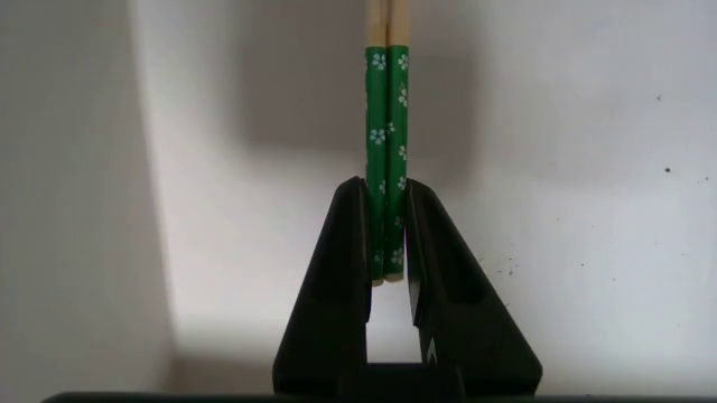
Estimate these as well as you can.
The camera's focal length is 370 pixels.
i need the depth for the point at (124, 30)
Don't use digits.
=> Six inches
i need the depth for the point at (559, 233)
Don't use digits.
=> Six inches
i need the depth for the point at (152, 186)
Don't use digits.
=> Seven inches
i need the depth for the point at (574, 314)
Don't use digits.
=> Seven inches
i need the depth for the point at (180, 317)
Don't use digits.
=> Eight inches
